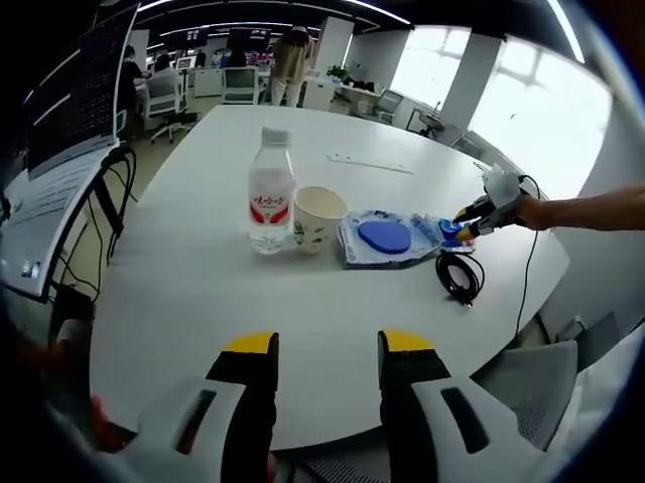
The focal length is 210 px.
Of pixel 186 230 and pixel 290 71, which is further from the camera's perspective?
pixel 290 71

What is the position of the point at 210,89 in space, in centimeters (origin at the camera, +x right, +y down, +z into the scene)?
(-276.7, -353.3, 345.0)

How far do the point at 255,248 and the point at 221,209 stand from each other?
0.363 feet

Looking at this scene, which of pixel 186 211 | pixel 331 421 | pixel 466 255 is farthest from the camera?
pixel 466 255

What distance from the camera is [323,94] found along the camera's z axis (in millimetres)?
2613

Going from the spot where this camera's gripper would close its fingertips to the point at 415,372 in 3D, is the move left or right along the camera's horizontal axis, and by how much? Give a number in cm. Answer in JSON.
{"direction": "right", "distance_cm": 3.7}

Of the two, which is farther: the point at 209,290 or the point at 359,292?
the point at 359,292

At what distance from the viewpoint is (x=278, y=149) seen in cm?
19.7

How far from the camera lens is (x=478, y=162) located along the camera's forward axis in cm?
131.7

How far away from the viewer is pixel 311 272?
0.964 ft

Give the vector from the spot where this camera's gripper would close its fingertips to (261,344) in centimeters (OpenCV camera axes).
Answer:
(-3.1, 0.1, -3.1)

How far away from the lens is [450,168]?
33.76 inches

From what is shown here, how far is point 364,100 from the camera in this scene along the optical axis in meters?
2.961

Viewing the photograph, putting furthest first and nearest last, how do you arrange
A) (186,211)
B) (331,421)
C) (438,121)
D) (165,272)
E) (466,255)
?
1. (438,121)
2. (466,255)
3. (186,211)
4. (165,272)
5. (331,421)

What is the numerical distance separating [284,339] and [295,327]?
0.067ft

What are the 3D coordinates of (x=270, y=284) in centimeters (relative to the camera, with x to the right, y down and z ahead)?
(-7.5, 5.7, 26.5)

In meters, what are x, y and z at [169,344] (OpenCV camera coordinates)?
(-0.183, 0.120, 0.172)

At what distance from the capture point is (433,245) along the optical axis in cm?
37.3

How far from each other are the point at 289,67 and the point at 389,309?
2783mm

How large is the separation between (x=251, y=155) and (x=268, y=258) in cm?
32.4

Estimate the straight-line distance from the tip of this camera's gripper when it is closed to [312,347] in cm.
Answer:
12.2

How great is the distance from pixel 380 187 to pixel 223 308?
43.6 cm

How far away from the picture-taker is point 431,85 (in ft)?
8.614

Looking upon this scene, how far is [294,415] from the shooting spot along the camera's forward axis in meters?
0.163

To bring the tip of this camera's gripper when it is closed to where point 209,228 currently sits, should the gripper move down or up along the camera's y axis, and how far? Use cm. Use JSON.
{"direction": "up", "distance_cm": 6.9}

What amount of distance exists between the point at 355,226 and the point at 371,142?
54.2 cm

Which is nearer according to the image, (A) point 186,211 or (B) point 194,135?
(A) point 186,211
